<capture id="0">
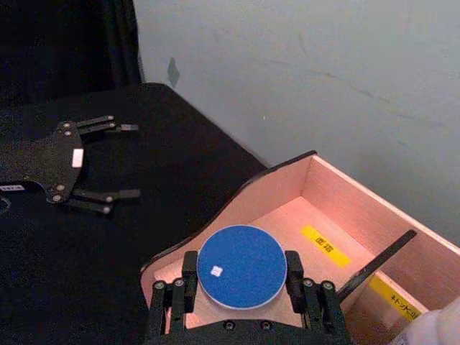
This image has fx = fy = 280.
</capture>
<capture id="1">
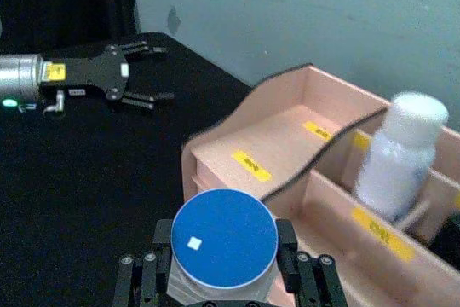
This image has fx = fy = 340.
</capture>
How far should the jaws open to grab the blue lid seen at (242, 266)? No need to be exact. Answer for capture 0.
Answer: about 5 centimetres
